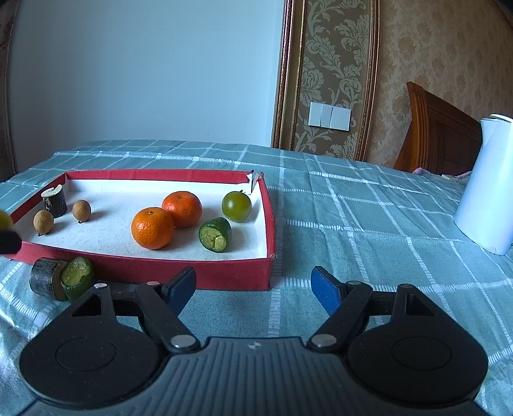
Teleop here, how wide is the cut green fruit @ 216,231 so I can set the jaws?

Approximately 3.1 cm.

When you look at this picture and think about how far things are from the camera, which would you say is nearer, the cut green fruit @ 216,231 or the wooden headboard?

The cut green fruit.

